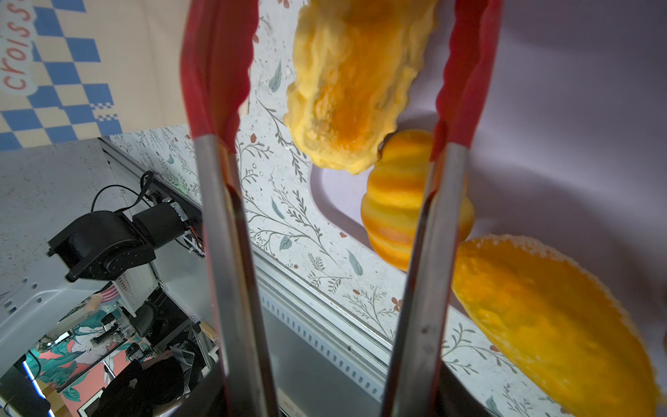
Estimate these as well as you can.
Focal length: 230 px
Q1. How far from the camera would you say the bumpy pale-yellow long loaf seen at (350, 82) is?
A1. It's 118 mm away.

Q2. Give me the depth of the ridged orange-and-yellow striped loaf seen at (396, 202).
A2. Roughly 133 mm.

Q3. Is the grainy orange oval loaf seen at (542, 325) nearer to the camera than point (194, 252), or the other way round?
A3. The grainy orange oval loaf seen at (542, 325).

Q4. Depth-wise, which is further back, point (532, 165) or point (87, 276)?
A4. Point (87, 276) is the more distant one.

